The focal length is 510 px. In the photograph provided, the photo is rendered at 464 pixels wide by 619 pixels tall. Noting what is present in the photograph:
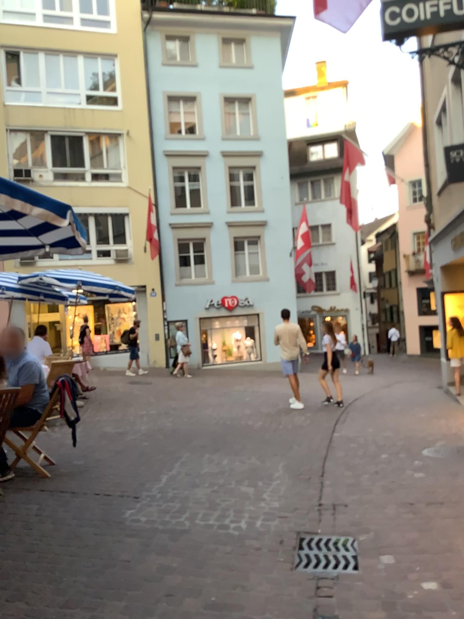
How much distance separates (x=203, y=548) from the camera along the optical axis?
10.1 ft

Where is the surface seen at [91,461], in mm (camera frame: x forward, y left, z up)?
(4855, 1328, -1518)

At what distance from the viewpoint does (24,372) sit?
455cm

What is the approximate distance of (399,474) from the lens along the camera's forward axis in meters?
4.29

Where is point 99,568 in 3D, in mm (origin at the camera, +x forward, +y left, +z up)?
(2850, 739, -1487)

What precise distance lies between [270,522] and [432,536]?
1.03 metres

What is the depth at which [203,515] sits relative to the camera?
3.60 metres

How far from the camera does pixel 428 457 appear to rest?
464 cm

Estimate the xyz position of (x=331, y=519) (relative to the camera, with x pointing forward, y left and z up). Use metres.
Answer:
(3.50, -0.69, -1.49)

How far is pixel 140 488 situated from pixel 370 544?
1893mm

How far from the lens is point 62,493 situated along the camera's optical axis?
402 cm

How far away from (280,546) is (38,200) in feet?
8.11

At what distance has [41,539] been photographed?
321cm

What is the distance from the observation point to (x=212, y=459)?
16.0 ft

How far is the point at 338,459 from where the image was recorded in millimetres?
4789
